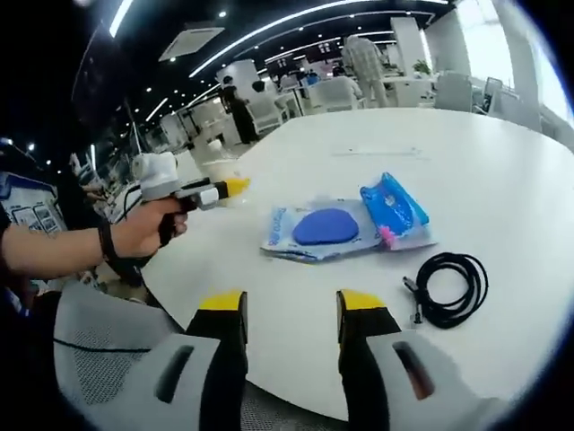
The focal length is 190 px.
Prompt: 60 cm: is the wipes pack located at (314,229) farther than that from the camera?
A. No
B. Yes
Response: A

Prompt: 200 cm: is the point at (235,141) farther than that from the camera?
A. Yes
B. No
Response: A

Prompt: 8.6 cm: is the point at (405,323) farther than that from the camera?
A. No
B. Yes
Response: B

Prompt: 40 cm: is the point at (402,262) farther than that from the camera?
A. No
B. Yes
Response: A

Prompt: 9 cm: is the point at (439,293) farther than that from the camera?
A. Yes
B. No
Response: A

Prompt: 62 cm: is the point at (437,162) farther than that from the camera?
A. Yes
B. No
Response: B

